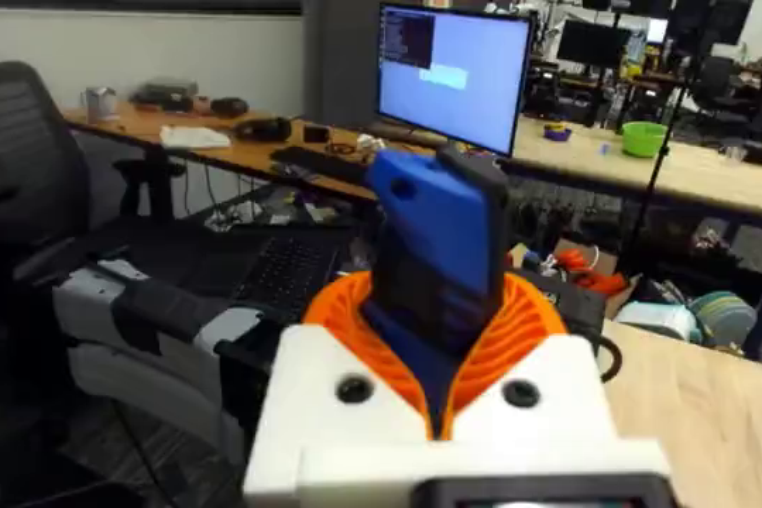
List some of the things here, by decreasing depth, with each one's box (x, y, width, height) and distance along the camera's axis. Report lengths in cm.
black office chair: [690, 56, 66, 67]; 632.7 cm
computer monitor: [646, 18, 23, 26]; 546.0 cm
computer monitor: [557, 20, 74, 48]; 518.4 cm
green bowl: [622, 121, 44, 37]; 250.0 cm
white paper: [159, 126, 72, 22]; 179.9 cm
black keyboard: [271, 147, 97, 39]; 172.9 cm
computer monitor: [377, 4, 154, 151]; 153.8 cm
black keyboard: [234, 237, 105, 85]; 87.4 cm

